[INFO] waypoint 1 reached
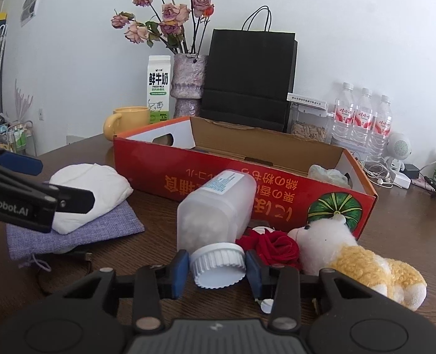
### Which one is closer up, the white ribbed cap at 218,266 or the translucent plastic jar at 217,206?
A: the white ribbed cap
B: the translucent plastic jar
A: the white ribbed cap

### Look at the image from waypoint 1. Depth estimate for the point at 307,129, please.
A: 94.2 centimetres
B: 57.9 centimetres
B: 57.9 centimetres

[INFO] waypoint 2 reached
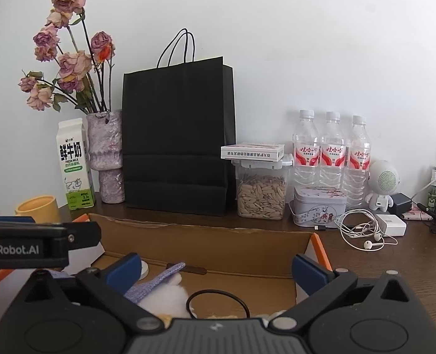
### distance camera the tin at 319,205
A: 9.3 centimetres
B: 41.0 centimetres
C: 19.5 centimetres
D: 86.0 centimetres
B: 41.0 centimetres

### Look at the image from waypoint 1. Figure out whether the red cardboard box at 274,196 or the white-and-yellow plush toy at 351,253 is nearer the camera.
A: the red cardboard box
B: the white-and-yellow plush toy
B: the white-and-yellow plush toy

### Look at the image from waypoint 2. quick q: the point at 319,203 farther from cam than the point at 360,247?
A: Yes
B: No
A: Yes

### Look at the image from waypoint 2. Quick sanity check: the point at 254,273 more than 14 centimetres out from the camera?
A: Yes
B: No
A: Yes

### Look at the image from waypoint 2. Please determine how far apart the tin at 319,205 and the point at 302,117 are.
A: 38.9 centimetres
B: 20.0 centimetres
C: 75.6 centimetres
B: 20.0 centimetres

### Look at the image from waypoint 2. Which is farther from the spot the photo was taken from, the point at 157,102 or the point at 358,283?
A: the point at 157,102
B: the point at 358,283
A: the point at 157,102

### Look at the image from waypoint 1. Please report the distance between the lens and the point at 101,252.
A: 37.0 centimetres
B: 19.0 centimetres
B: 19.0 centimetres

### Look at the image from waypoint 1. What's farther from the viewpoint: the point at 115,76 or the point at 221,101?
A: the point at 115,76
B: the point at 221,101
A: the point at 115,76

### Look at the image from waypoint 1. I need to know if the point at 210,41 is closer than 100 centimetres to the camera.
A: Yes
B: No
A: Yes

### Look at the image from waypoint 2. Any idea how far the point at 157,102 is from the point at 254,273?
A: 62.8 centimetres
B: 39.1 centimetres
B: 39.1 centimetres

